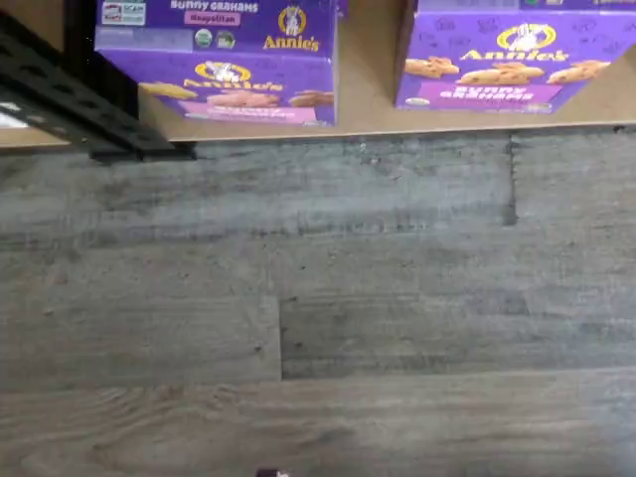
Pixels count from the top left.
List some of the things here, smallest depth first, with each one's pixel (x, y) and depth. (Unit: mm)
- purple cracker box: [252, 61]; 350 mm
- purple cracker box: [497, 56]; 396 mm
- black metal shelf rack: [75, 95]; 399 mm

